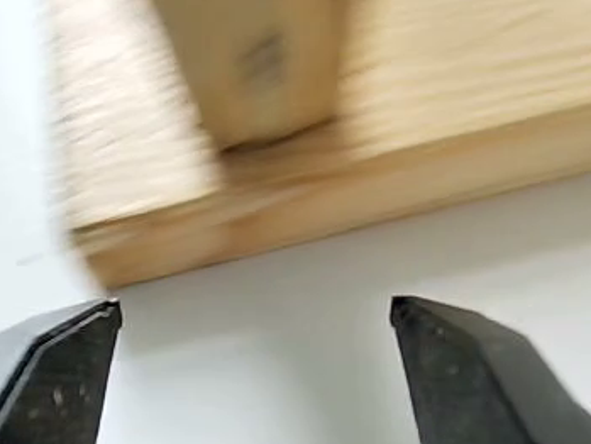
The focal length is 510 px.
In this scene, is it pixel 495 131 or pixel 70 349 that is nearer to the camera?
pixel 70 349

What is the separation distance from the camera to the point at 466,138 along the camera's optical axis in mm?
122

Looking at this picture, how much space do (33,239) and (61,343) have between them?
0.071 meters

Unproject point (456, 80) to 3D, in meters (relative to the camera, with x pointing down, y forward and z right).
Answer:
(-0.033, 0.130, 0.038)

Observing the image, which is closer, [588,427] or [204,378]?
[588,427]

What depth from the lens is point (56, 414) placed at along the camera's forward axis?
68 mm

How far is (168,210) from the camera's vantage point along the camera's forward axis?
0.115m

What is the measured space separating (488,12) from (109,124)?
0.331ft

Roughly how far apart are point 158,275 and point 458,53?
93 mm

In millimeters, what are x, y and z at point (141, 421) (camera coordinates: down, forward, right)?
(44, 109, -34)

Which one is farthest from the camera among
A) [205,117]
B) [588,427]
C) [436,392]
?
[205,117]

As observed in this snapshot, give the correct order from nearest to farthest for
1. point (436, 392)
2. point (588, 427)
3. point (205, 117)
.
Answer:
point (588, 427) < point (436, 392) < point (205, 117)

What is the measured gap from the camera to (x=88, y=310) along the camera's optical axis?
8.6 cm

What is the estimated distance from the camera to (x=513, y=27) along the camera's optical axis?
139 mm

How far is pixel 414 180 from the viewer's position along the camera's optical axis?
0.127m

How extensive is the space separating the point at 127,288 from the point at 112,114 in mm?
44

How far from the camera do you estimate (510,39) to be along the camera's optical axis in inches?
5.39

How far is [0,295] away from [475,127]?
0.121m

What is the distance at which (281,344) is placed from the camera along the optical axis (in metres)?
0.119

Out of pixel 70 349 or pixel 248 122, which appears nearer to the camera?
pixel 70 349

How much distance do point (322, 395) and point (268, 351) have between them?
1.6 centimetres

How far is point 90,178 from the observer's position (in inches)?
4.72

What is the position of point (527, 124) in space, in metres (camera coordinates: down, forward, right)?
(-0.022, 0.125, 0.054)
